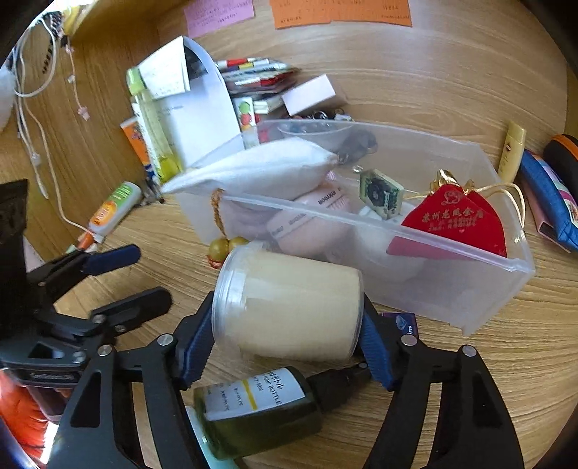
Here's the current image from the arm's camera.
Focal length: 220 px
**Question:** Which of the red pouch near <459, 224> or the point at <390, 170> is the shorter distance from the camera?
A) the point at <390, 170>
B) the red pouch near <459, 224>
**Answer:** B)

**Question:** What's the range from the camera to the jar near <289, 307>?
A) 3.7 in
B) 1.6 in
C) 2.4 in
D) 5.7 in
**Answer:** A)

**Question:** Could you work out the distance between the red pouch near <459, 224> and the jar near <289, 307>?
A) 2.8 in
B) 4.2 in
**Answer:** B)

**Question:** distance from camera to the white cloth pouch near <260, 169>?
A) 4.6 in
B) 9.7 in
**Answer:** A)

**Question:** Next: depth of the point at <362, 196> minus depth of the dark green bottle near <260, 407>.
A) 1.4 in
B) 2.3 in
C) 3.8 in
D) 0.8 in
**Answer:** C)

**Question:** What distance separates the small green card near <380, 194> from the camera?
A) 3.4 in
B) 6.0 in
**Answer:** B)

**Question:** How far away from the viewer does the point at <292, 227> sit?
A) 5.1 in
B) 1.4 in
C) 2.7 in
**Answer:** A)

